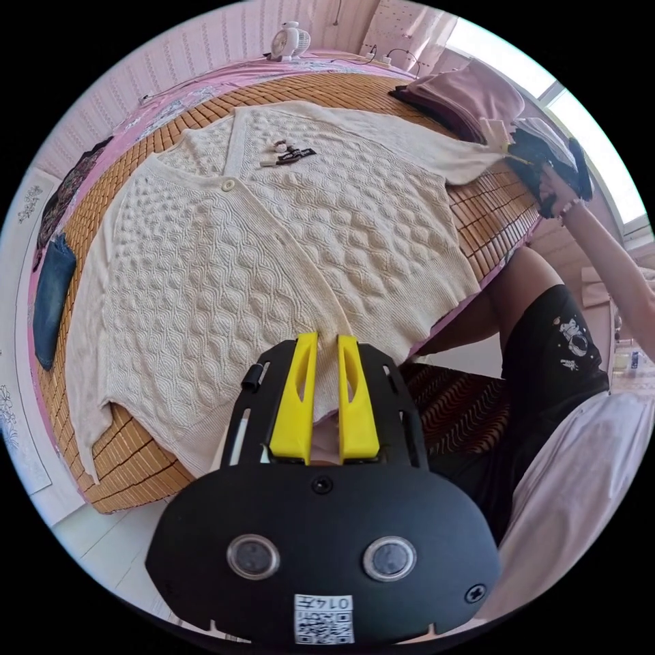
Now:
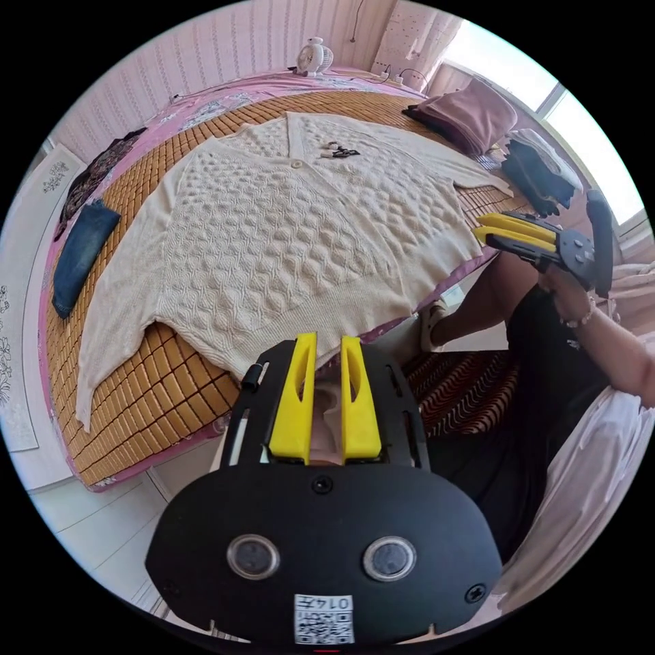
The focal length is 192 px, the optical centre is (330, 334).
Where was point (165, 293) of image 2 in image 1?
[112, 372]
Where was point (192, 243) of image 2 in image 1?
[125, 313]
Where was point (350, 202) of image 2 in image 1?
[291, 240]
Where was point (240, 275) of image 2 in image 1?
[168, 361]
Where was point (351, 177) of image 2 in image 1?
[299, 192]
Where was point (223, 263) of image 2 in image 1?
[151, 343]
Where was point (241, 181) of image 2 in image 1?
[167, 220]
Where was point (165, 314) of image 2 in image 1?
[116, 396]
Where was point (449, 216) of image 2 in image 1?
[437, 240]
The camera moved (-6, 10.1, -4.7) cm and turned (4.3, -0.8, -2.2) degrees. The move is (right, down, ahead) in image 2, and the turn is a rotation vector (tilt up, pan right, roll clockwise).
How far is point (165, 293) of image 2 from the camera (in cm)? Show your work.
Match in image 1: (112, 372)
Lens distortion: too large to triangulate
Estimated depth ≈ 18.6 cm
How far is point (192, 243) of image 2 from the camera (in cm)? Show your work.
Match in image 1: (125, 313)
Lens distortion: too large to triangulate
Estimated depth ≈ 20.3 cm
